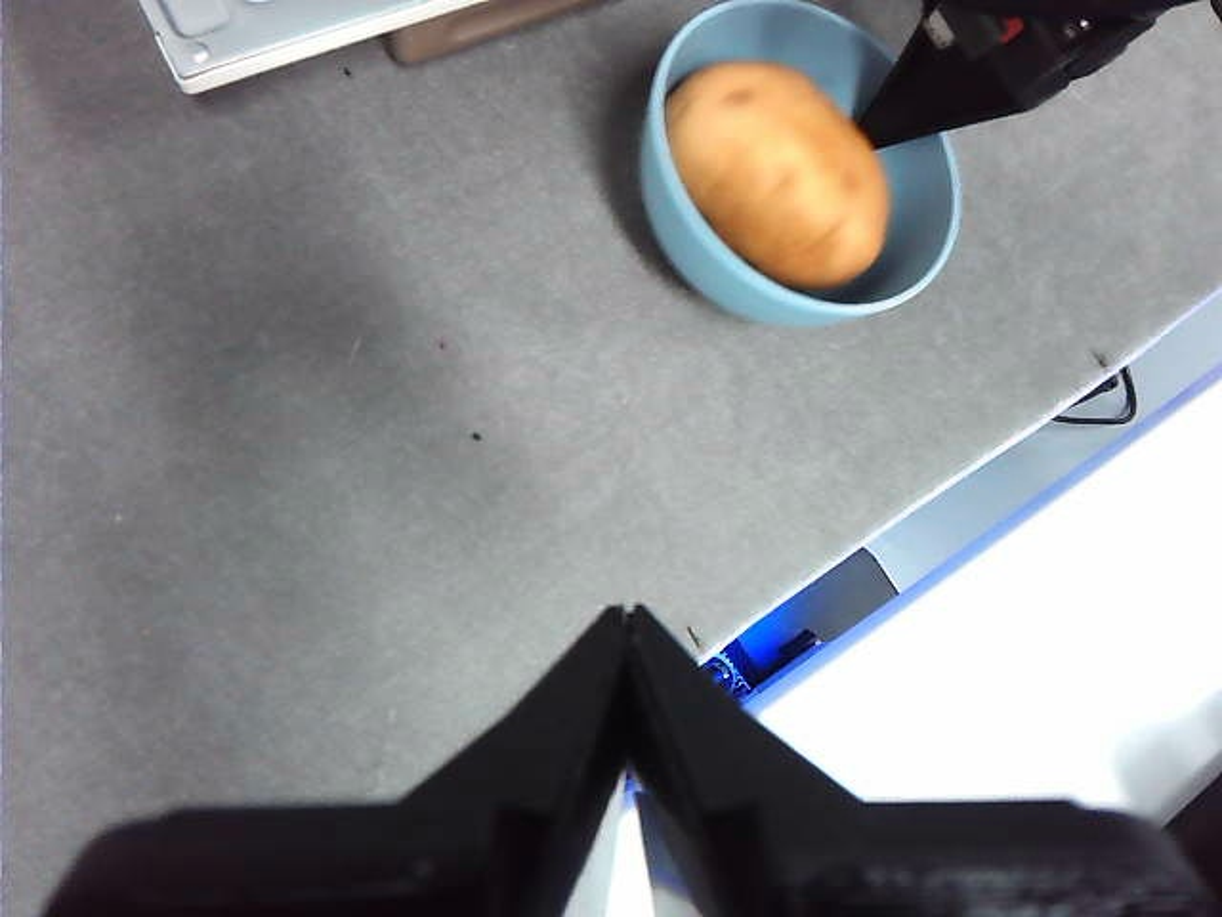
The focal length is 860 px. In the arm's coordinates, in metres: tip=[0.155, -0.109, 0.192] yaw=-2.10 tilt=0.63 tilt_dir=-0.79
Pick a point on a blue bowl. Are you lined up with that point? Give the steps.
Blue bowl: pixel (804, 37)
Going straight down, the gripper lands at: (531, 674)
Offset right in the image ≈ 0.091 m
Offset up in the image ≈ 0.226 m
Image right, in the arm's axes = (cos(yaw), sin(yaw)) = (cos(-2.10), sin(-2.10)) = (-0.505, -0.863)
Image up, in the arm's axes = (-sin(yaw), cos(yaw)) = (0.863, -0.505)
Move = offset right × image right + offset up × image up = 0.091 × (-0.505, -0.863) + 0.226 × (0.863, -0.505) = (0.149, -0.193) m
New position = tip + move = (0.155, -0.109) + (0.149, -0.193) = (0.304, -0.302) m
Distance to move = √(0.149² + (-0.193)²) = 0.244 m
Lined up (within 0.02 m)? 0.244 ≥ 0.02, so no
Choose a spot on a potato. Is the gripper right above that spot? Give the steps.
Potato: pixel (778, 170)
Going straight down, the gripper lands at: (531, 674)
Offset right in the image ≈ 0.076 m
Offset up in the image ≈ 0.166 m
Image right, in the arm's axes = (cos(yaw), sin(yaw)) = (cos(-2.10), sin(-2.10)) = (-0.505, -0.863)
Image up, in the arm's axes = (-sin(yaw), cos(yaw)) = (0.863, -0.505)
Move = offset right × image right + offset up × image up = 0.076 × (-0.505, -0.863) + 0.166 × (0.863, -0.505) = (0.105, -0.149) m
New position = tip + move = (0.155, -0.109) + (0.105, -0.149) = (0.260, -0.258) m
Distance to move = √(0.105² + (-0.149)²) = 0.182 m
Lined up (within 0.02 m)? 0.182 ≥ 0.02, so no
